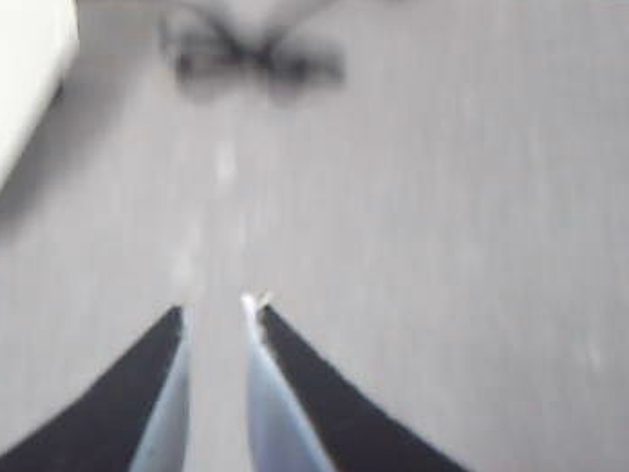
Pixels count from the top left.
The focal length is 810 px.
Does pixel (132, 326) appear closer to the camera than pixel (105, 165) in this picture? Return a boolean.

True

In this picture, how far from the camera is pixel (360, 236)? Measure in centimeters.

The camera depth at pixel (360, 236) is 52.4 cm.

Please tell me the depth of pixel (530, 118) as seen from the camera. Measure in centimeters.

By my estimate, pixel (530, 118) is 60.7 cm from the camera.

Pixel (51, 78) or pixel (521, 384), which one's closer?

Between pixel (521, 384) and pixel (51, 78), the one closer to the camera is pixel (521, 384).

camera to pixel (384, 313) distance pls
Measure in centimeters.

The distance between the camera and pixel (384, 313) comes out to 48.5 cm.

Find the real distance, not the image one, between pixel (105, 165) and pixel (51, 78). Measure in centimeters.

The direct distance between pixel (105, 165) and pixel (51, 78) works out to 7.4 cm.

